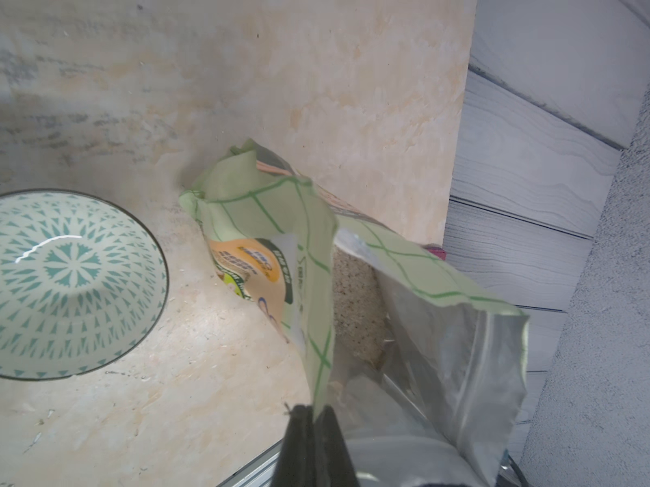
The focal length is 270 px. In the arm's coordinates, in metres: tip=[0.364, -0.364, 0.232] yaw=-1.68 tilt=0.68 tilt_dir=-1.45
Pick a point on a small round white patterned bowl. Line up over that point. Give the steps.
Small round white patterned bowl: pixel (39, 281)
Where the gripper would land: (163, 255)
Gap right in the picture: about -0.084 m
Gap up in the picture: about 0.002 m
Picture right, in the arm's axes = (cos(yaw), sin(yaw)) = (cos(-1.68), sin(-1.68)) = (-0.109, -0.994)
Picture up, in the arm's axes = (-sin(yaw), cos(yaw)) = (0.994, -0.109)
Move = gap right * picture right + gap up * picture up = -0.084 * (-0.109, -0.994) + 0.002 * (0.994, -0.109) = (0.011, 0.083) m
New position = tip + move = (0.364, -0.364) + (0.011, 0.083) = (0.375, -0.281) m
Length of the move = sqrt(0.011^2 + 0.083^2) = 0.084 m
Lined up already (within 0.02 m)? 0.084 >= 0.02, so no
